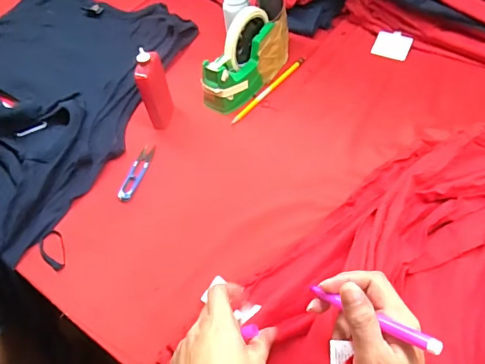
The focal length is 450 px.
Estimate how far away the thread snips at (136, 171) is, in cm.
64.8
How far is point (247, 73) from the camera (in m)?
0.663
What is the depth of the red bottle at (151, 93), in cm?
65.1
